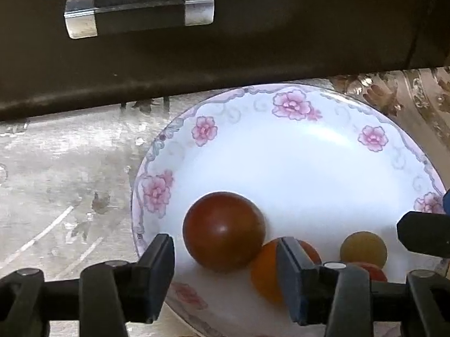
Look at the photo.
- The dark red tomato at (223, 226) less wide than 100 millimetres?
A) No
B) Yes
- B
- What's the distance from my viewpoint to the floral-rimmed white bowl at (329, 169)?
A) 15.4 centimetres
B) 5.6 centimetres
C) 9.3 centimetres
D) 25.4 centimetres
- D
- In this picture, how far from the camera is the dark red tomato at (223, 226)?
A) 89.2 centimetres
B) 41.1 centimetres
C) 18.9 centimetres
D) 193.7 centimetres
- C
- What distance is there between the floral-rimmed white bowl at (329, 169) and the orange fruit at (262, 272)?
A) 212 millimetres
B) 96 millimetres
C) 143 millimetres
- B
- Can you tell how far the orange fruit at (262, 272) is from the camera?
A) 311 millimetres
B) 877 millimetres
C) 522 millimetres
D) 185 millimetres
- D
